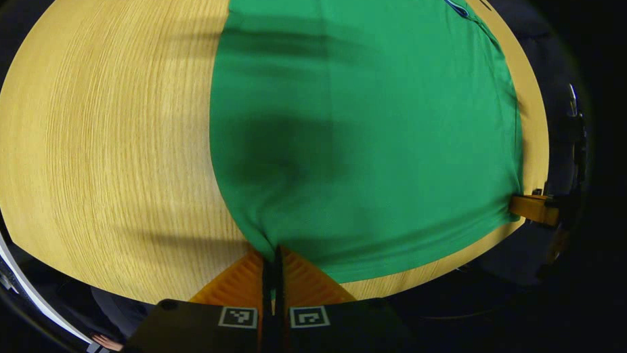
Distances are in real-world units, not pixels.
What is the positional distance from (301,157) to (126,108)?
128 mm

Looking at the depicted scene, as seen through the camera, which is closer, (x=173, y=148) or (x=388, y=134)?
(x=173, y=148)

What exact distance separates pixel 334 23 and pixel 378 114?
8.6cm

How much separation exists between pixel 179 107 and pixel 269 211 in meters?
0.097

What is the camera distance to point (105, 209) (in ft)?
0.343

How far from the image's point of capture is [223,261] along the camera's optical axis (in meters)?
0.140

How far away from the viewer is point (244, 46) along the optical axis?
11.4cm

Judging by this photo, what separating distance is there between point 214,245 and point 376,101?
16.4 centimetres

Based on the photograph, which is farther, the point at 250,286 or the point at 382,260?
the point at 382,260

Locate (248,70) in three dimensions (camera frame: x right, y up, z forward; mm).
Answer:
(-39, 76, 118)

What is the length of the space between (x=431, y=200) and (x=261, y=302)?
6.28 inches

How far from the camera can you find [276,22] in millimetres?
115

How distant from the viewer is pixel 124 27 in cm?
8.0

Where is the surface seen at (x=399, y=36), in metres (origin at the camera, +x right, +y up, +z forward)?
(0.081, 0.131, 0.139)

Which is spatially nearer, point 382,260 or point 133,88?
point 133,88

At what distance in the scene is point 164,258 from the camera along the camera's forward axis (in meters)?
0.127

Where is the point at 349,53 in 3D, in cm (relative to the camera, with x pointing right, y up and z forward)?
(3.0, 9.9, 13.2)

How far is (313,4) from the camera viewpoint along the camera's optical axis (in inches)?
4.64

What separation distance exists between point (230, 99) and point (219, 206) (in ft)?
0.261

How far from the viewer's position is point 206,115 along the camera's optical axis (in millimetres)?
117

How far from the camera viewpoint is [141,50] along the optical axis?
92 millimetres
